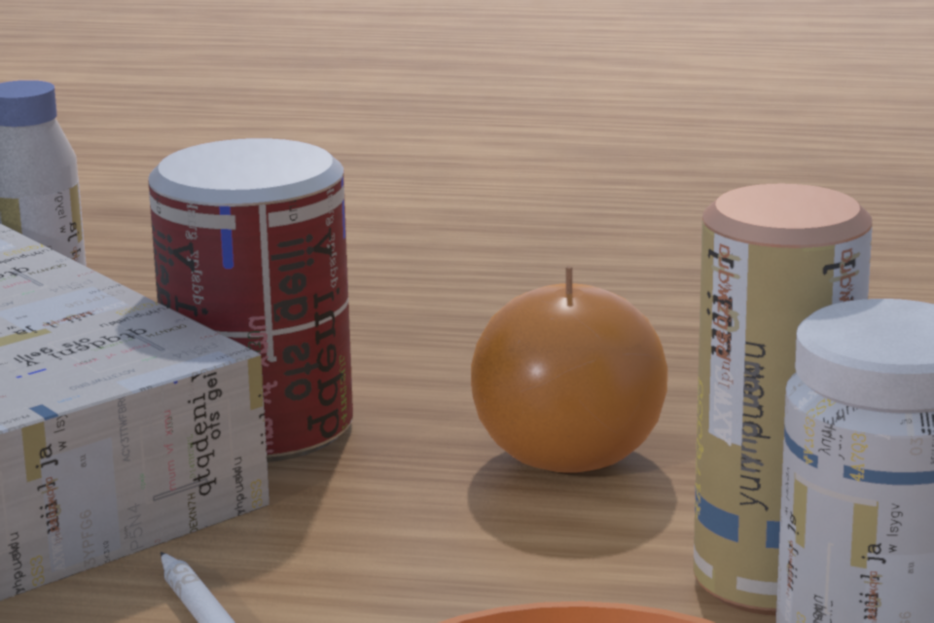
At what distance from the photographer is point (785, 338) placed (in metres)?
0.640

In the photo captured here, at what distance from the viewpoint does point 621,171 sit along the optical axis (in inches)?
44.83

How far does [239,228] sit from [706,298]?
191mm

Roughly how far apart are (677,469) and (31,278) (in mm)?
263

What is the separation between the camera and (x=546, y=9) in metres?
1.513

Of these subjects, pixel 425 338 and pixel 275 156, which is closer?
pixel 275 156

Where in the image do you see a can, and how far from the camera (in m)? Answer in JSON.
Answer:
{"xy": [264, 273], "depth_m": 0.765}

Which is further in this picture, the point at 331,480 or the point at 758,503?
the point at 331,480

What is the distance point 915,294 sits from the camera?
37.58 inches

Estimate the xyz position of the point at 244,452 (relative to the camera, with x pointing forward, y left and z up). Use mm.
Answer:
(747, 80, -51)

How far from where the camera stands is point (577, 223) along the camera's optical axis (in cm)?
105.8

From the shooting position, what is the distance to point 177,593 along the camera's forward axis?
692 millimetres

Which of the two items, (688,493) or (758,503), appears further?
(688,493)

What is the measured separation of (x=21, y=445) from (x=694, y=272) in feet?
1.313

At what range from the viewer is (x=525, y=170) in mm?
1143

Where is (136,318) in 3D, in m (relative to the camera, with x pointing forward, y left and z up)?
(0.773, 0.123, -0.003)

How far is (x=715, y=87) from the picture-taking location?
1.302 m

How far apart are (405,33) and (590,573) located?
31.42 inches
